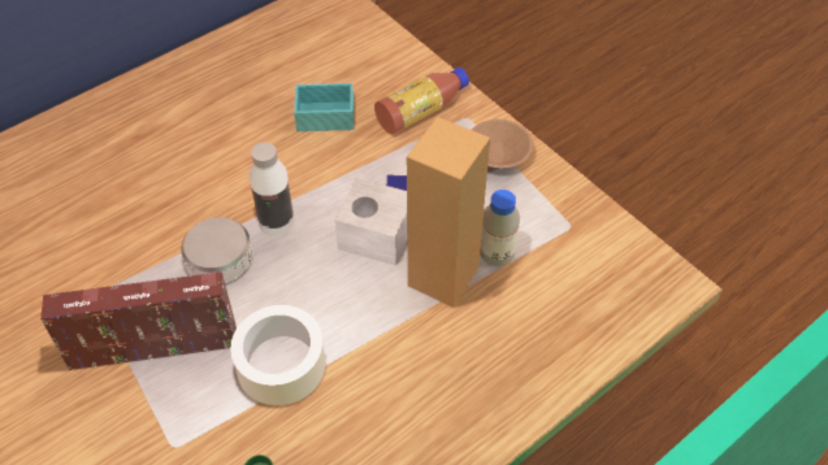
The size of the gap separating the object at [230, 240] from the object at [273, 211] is 2.3 cm.
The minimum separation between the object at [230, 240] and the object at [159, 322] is 5.8 cm.
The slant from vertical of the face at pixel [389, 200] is 90°.
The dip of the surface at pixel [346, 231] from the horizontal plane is 90°.
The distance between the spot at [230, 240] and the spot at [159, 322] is 15.7 cm.
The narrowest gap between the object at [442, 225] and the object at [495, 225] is 1.3 cm.
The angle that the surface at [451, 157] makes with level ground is 0°.
